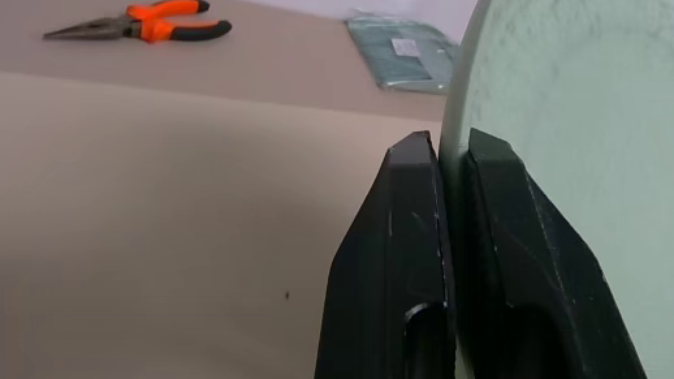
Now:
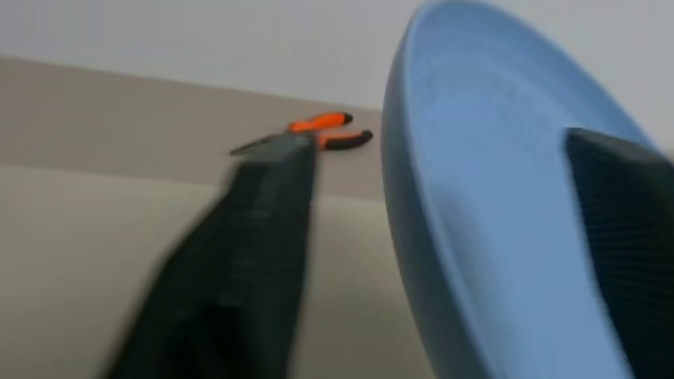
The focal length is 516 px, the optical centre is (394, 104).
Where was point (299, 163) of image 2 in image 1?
on the gripper
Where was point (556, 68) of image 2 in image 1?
moved
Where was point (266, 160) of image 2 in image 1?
on the gripper
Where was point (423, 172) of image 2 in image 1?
moved
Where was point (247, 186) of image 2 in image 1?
on the gripper
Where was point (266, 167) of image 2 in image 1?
on the gripper
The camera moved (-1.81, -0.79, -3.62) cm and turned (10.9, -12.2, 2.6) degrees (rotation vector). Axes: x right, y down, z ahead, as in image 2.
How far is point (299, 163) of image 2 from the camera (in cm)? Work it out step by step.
Match in image 1: it moves with the camera, so can't triangulate
Depth by eye ≈ 8.7 cm
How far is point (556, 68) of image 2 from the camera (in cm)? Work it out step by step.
Match in image 1: it moved, so can't triangulate
Depth by eye ≈ 23.6 cm
